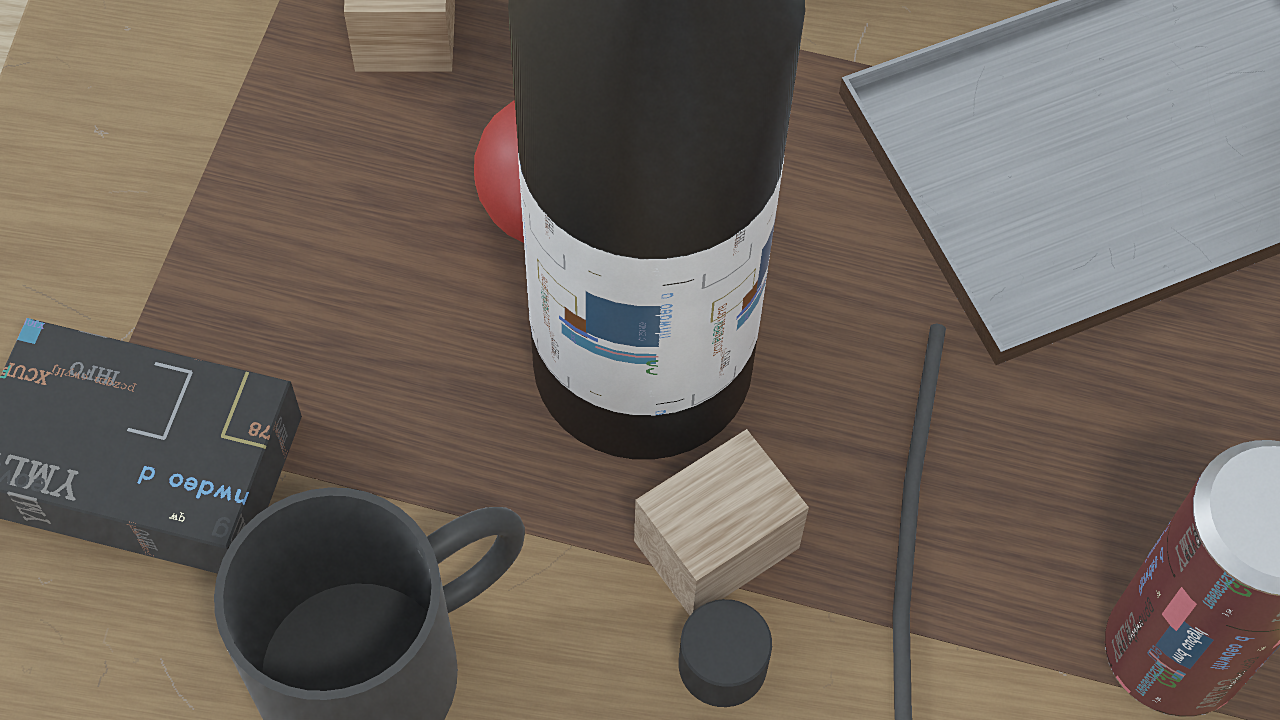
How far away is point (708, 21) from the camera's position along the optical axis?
0.552 metres

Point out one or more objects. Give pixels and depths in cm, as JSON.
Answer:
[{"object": "block", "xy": [719, 522], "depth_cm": 71.8}, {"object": "can", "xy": [1205, 591], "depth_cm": 63.5}]

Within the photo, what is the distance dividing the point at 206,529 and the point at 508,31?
270mm

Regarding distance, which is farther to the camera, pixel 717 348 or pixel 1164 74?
pixel 1164 74

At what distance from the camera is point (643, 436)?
0.754 m

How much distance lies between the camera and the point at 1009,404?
78.7 cm

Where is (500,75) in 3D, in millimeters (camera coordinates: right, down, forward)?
(-60, -123, 855)

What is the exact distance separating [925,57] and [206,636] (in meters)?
0.385

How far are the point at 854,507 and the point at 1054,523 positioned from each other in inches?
3.03

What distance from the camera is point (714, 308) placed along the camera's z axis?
26.65 inches

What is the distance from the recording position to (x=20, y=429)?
73.9cm

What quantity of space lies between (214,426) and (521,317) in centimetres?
13.3

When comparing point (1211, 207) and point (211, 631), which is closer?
point (211, 631)

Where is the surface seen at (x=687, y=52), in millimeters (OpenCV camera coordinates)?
(13, -86, 555)

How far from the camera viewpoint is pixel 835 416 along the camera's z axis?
783 mm

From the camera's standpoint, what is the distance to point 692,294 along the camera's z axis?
660mm

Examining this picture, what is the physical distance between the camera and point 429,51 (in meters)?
0.843

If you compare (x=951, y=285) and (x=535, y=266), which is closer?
(x=535, y=266)
